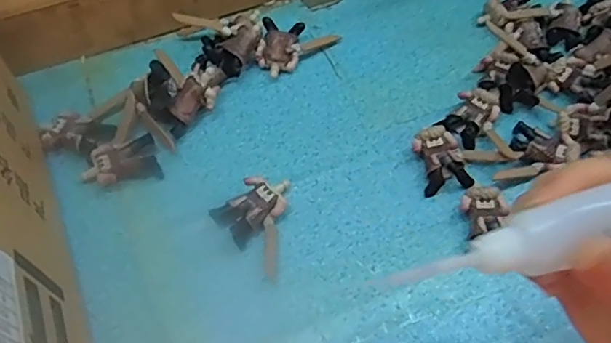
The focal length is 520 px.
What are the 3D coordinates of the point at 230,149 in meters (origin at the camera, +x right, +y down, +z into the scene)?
(-0.062, -0.018, 0.429)

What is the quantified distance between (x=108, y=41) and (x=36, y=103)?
0.09 meters

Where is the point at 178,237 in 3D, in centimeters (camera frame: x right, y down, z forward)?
(-9.3, 4.8, 38.4)

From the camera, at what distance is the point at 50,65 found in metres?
0.49

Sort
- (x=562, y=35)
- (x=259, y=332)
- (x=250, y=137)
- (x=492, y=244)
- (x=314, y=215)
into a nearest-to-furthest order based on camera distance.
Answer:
(x=492, y=244), (x=259, y=332), (x=314, y=215), (x=250, y=137), (x=562, y=35)

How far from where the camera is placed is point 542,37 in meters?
0.48

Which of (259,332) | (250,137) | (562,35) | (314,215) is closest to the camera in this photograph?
(259,332)

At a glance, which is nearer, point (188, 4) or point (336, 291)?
point (336, 291)

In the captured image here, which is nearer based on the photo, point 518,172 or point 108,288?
point 108,288

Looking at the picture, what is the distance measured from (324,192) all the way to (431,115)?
12.1cm

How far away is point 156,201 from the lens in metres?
0.40

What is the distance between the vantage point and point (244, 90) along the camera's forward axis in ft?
1.52

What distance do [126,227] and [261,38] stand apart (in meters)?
0.20

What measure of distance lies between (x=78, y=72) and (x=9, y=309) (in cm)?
30.8

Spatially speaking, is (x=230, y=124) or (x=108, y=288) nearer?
(x=108, y=288)

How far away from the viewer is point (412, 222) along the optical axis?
39.0 cm

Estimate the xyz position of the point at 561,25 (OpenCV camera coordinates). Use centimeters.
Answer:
(24.2, -13.8, 49.3)

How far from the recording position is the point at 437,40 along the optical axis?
50.0 centimetres

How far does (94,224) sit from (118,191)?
32mm

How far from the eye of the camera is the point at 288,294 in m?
0.36

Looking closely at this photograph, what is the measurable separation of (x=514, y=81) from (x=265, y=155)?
21.9cm

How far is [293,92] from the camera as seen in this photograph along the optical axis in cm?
46.2

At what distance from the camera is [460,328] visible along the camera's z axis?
347 millimetres
